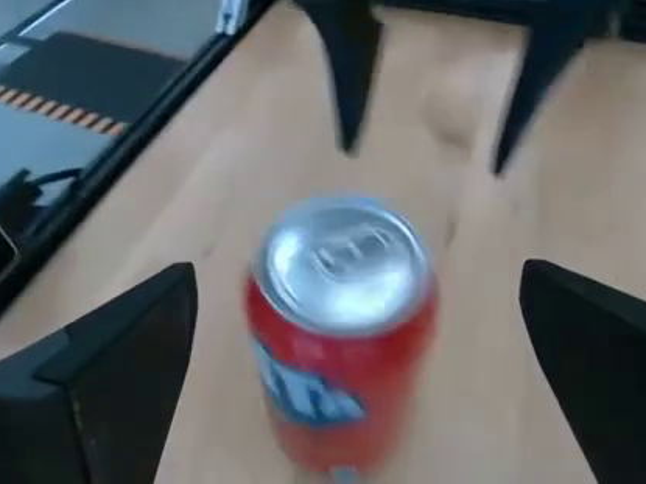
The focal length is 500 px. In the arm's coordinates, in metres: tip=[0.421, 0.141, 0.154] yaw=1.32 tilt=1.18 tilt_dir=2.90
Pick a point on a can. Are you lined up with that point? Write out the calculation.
Can: at (341, 332)
Going straight down, the gripper lands: below the picture
Offset right in the picture ≈ -0.002 m
Offset up in the picture ≈ 0.013 m
Picture right, in the arm's axes = (cos(yaw), sin(yaw)) = (cos(1.32), sin(1.32)) = (0.248, 0.969)
Picture up, in the arm's axes = (-sin(yaw), cos(yaw)) = (-0.969, 0.248)
Move = offset right × picture right + offset up × picture up = -0.002 × (0.248, 0.969) + 0.013 × (-0.969, 0.248) = (-0.013, 0.001) m
Target = tip + move = (0.421, 0.141) + (-0.013, 0.001) = (0.408, 0.142) m
Length of the move = √((-0.013)² + 0.001²) = 0.013 m
Lined up (within 0.02 m)? 0.013 < 0.02, so yes
